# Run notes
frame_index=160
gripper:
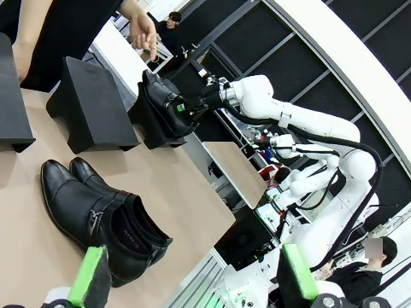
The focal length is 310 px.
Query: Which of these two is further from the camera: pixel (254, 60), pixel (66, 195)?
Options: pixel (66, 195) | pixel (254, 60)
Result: pixel (254, 60)
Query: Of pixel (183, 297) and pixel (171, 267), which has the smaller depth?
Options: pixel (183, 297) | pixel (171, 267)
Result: pixel (171, 267)
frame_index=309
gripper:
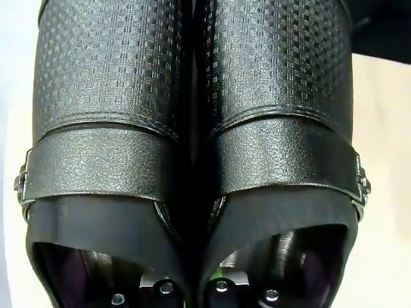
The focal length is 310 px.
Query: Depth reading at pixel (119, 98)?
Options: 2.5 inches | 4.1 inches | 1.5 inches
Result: 4.1 inches
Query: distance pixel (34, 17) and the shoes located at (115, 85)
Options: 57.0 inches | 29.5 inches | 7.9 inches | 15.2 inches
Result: 57.0 inches
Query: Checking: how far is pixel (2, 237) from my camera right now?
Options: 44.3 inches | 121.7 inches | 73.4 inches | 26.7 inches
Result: 44.3 inches
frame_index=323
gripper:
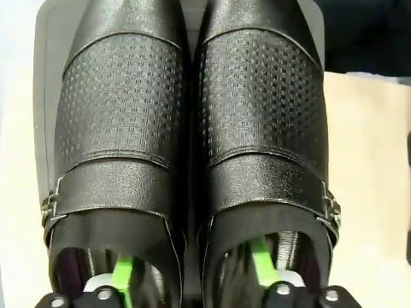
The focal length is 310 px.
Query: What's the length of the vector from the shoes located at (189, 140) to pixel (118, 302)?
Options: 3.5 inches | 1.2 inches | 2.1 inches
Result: 3.5 inches
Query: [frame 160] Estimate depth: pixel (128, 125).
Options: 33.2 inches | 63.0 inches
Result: 33.2 inches
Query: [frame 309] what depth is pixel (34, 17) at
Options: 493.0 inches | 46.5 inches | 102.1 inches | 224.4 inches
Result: 46.5 inches
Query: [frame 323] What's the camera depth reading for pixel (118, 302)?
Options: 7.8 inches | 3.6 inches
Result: 3.6 inches
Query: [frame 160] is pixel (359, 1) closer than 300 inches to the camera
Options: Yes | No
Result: Yes
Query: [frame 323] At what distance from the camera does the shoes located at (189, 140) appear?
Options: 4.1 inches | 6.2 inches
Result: 6.2 inches
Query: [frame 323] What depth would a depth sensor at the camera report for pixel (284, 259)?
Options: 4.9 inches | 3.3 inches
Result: 4.9 inches
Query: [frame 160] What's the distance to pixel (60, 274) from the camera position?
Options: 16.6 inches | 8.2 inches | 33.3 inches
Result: 16.6 inches
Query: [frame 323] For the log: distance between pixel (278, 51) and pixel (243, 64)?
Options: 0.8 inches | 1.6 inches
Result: 0.8 inches
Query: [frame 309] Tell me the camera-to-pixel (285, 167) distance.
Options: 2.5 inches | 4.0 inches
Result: 4.0 inches
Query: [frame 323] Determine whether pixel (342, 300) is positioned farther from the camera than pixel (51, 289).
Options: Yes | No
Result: No
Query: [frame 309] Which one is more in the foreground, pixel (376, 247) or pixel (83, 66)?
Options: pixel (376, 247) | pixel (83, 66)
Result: pixel (83, 66)
